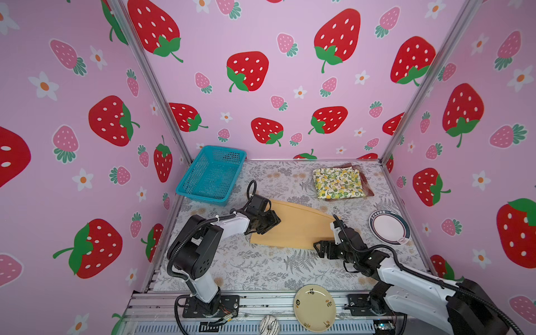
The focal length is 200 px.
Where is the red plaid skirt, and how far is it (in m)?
(367, 191), 1.076 m
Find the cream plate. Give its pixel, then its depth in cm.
(315, 307), 75.0 cm
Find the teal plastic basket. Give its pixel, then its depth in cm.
(211, 178), 115.8 cm
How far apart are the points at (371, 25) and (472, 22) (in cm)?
34.2
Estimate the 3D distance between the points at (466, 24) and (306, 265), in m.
1.080
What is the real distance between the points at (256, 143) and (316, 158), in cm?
39.2
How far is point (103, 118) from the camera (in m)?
0.650
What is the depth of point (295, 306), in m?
0.745
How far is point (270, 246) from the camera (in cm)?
90.1
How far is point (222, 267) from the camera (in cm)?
84.7
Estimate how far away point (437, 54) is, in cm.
82.8
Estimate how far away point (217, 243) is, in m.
0.506
